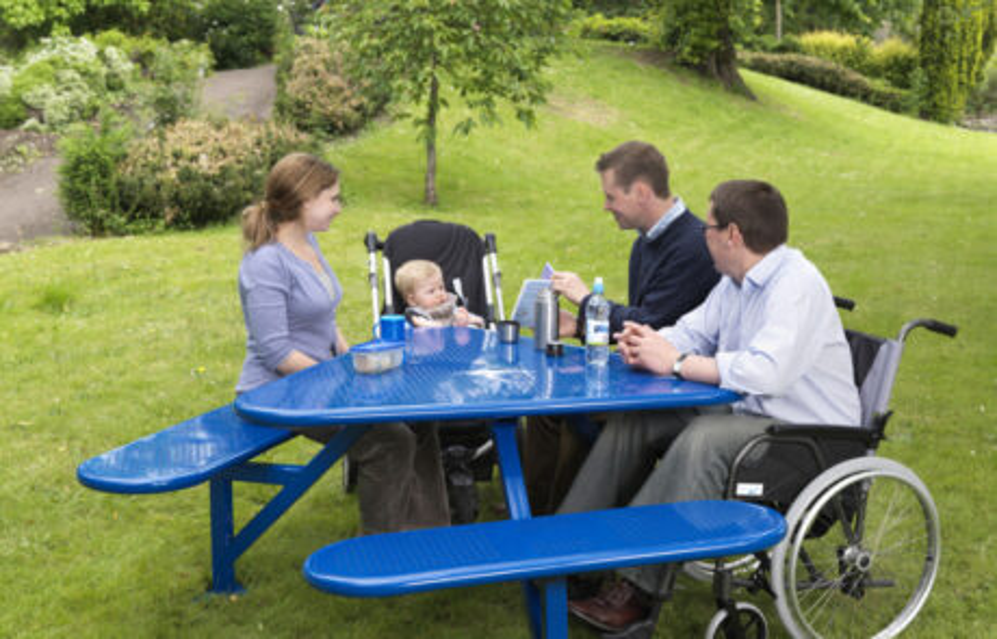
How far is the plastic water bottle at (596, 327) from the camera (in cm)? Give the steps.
Edge pixels: (597, 277), (597, 366)
Actual span ≈ 35.8 cm
Span in the image = 366 - 277 = 89 px
Focal length ≈ 940 px
Distance from the camera = focal length × actual span / span in the image = 940 × 35.8 / 89 = 378.1 cm
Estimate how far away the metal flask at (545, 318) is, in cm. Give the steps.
Edge pixels: (546, 287), (546, 350)
Actual span ≈ 26.3 cm
Span in the image = 350 - 287 = 63 px
Distance from the camera = focal length × actual span / span in the image = 940 × 26.3 / 63 = 392.4 cm
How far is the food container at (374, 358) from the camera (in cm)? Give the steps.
Edge pixels: (351, 361), (404, 351)
Actual span ≈ 20.5 cm
Span in the image = √((404 - 351)² + (361 - 351)²) = 54 px
Distance from the camera = focal length × actual span / span in the image = 940 × 20.5 / 54 = 356.9 cm
